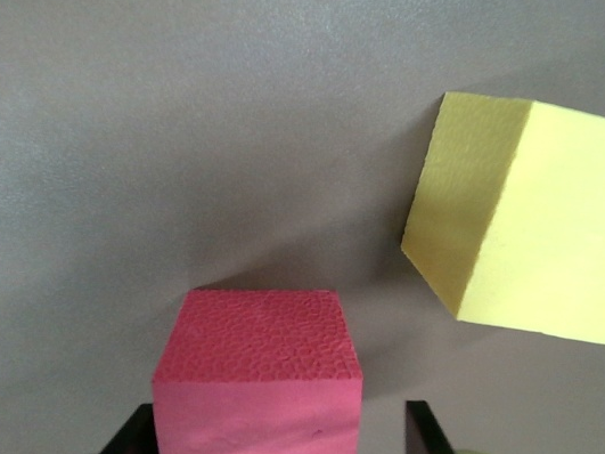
Query: Find the left/right offset of the yellow block at (540, 229) relative to the tips of the gripper.
Result: right 0.070 m
Query: how far left right up down to get on the pink block at (256, 383)
Result: left 0.006 m, up 0.026 m
